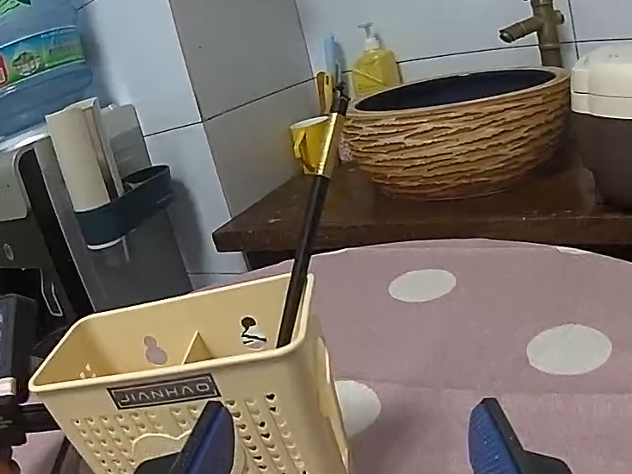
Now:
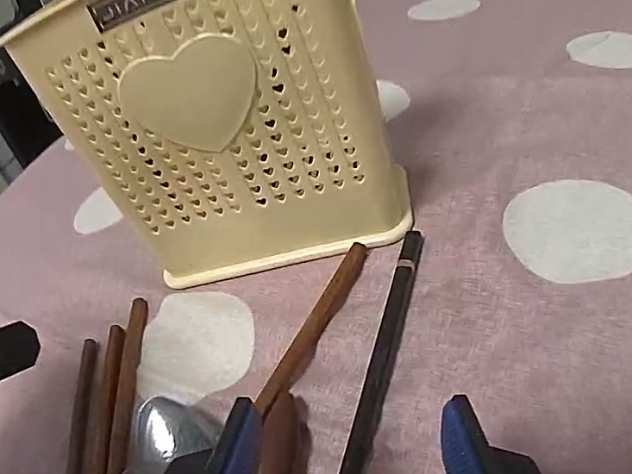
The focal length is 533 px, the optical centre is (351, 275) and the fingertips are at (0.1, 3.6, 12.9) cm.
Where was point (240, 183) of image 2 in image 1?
out of view
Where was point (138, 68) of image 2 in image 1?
[149, 438]
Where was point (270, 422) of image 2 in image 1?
out of view
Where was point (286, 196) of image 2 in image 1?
out of view
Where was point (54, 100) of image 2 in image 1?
[78, 439]
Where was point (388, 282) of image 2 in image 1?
out of view
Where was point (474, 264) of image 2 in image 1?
out of view
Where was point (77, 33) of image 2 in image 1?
[99, 403]
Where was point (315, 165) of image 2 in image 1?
out of view
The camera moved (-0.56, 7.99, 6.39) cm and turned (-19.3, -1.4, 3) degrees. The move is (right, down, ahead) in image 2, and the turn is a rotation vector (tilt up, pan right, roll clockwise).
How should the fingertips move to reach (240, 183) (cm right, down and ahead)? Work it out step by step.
In image 1: out of view, so can't triangulate
Depth ≈ 22.3 cm
Right of the camera ≈ -4.8 cm
Down from the camera ≈ -4.0 cm
From the fingertips = (right, down, depth) − fingertips = (-4.8, -4.0, 22.3) − (0.1, 3.6, 12.9) = (-4.9, -7.6, 9.4) cm
Would closing now pinch that exact spot? no
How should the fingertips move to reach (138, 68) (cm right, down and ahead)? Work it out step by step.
In image 1: (149, 438)
Lens distortion: too large to triangulate
Depth ≈ 17.9 cm
Right of the camera ≈ -8.1 cm
Down from the camera ≈ -7.9 cm
From the fingertips = (right, down, depth) − fingertips = (-8.1, -7.9, 17.9) − (0.1, 3.6, 12.9) = (-8.2, -11.5, 5.0) cm
Would closing now pinch that exact spot? no
